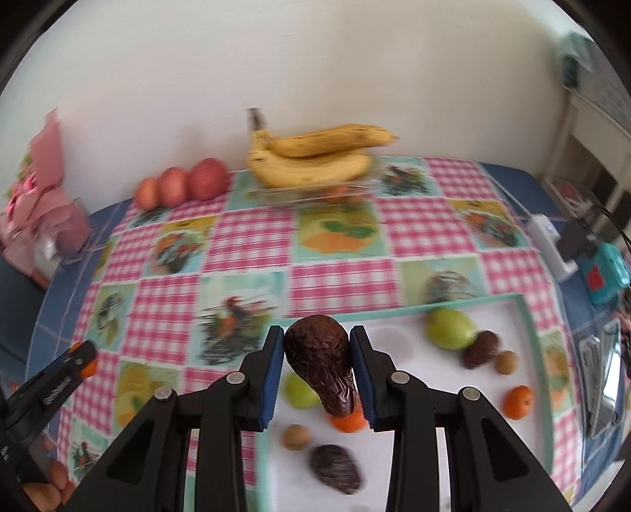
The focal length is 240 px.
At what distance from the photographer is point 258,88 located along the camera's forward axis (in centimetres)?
31.7

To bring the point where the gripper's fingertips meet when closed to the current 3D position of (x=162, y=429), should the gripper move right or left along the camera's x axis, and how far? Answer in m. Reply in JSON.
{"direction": "left", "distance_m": 0.044}

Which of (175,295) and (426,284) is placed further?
(175,295)

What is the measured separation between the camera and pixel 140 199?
1.254 ft

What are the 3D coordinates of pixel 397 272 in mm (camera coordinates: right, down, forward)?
(96, 2, 268)

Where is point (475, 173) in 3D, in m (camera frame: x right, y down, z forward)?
(0.318, -0.193, 0.372)

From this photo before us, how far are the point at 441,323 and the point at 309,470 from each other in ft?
0.602

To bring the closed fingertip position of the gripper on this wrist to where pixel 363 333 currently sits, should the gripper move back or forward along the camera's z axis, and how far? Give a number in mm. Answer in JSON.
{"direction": "back", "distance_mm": 25}

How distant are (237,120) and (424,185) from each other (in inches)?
13.82

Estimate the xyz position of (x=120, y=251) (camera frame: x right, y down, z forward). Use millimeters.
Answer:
(-369, -37, 351)

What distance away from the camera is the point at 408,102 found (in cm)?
33.0

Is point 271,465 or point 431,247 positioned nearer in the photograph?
point 271,465

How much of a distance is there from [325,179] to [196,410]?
29.2 cm

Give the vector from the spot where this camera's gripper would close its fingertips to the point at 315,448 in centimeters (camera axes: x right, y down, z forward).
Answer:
(0.0, 12.5, 4.7)

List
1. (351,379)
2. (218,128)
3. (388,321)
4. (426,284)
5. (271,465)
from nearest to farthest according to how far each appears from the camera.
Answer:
(351,379)
(271,465)
(388,321)
(426,284)
(218,128)

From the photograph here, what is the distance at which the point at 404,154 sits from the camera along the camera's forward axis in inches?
16.26

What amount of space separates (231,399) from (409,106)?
0.472m

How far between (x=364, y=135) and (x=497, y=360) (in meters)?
0.324

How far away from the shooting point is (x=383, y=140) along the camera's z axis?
11.58 inches

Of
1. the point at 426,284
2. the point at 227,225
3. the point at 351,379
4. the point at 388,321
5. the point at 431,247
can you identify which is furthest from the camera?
the point at 227,225

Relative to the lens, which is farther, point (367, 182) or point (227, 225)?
point (227, 225)

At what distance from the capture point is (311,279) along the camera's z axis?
0.278 metres

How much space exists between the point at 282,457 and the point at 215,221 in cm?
33.6

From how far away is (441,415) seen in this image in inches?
2.37

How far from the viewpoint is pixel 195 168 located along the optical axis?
36.3 cm

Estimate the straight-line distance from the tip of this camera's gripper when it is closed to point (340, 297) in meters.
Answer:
0.136

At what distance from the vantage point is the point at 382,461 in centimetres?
16.2
